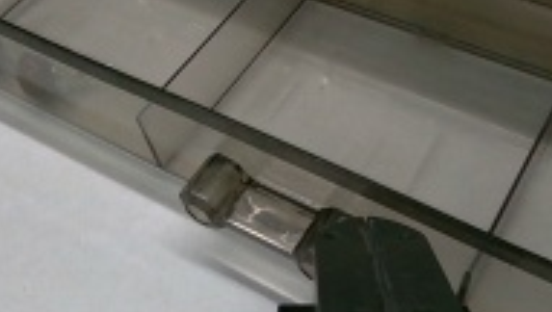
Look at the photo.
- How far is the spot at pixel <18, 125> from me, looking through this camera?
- Roughly 157 millimeters from the viewpoint.
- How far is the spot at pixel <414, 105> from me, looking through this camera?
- Roughly 148 millimeters from the viewpoint.
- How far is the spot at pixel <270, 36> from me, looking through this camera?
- Roughly 162 millimeters from the viewpoint.
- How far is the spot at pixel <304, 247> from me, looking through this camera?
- Roughly 102 millimeters from the viewpoint.
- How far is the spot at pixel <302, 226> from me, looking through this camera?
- Roughly 109 millimeters from the viewpoint.
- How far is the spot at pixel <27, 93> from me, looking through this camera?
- Roughly 155 millimeters from the viewpoint.
